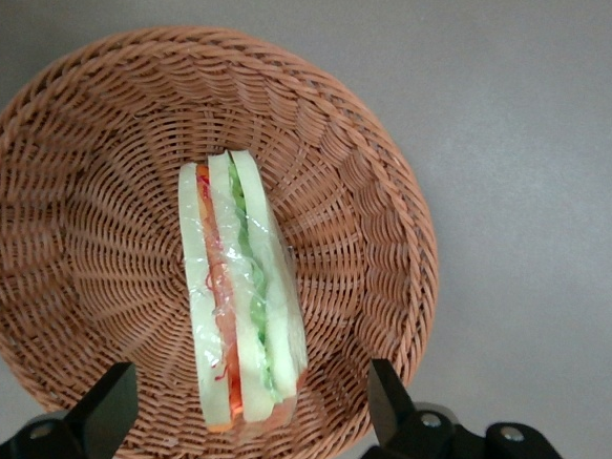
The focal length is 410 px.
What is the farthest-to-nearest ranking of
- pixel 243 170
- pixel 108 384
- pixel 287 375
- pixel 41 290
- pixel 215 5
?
pixel 41 290, pixel 215 5, pixel 243 170, pixel 287 375, pixel 108 384

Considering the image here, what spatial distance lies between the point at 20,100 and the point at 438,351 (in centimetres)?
31.6

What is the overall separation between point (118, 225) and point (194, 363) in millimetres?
116

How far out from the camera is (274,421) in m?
0.20

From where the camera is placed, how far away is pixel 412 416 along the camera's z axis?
10.9 cm

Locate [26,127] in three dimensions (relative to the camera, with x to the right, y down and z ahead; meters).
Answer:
(-0.162, -0.059, 0.235)

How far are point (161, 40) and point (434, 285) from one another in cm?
19.8

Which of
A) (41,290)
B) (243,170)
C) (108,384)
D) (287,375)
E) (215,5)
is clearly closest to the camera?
(108,384)

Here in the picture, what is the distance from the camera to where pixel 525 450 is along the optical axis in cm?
9.2

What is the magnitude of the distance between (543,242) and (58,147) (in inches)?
12.82

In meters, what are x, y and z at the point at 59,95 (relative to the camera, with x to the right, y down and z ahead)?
(-0.139, -0.076, 0.229)

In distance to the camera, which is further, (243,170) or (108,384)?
(243,170)

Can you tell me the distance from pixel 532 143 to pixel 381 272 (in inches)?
5.07

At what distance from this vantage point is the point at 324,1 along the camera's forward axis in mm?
252

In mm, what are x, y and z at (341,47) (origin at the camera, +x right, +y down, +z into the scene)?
(23, -115, 258)

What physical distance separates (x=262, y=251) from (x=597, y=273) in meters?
0.23

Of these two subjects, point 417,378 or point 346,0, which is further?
point 417,378

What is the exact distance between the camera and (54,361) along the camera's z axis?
285mm

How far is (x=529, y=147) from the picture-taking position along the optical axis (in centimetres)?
26.3

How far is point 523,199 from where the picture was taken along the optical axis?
0.27 m

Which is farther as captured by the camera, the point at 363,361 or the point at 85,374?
the point at 85,374

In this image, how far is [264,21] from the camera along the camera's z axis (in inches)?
10.15

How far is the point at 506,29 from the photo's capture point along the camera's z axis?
24.8 cm
